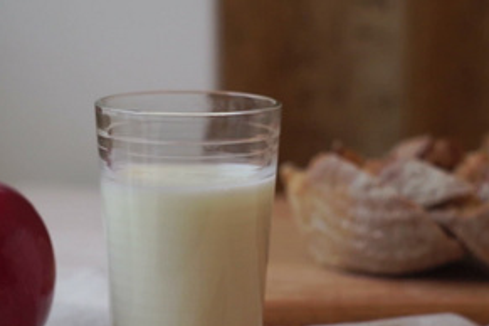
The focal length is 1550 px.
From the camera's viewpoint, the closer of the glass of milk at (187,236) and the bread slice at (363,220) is the glass of milk.
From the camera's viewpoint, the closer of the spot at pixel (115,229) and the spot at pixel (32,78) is the spot at pixel (115,229).
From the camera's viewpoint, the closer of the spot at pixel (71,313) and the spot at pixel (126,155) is the spot at pixel (126,155).
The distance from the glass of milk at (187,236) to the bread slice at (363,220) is 172 millimetres.
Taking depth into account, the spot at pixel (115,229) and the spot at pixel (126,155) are 27 millimetres apart.
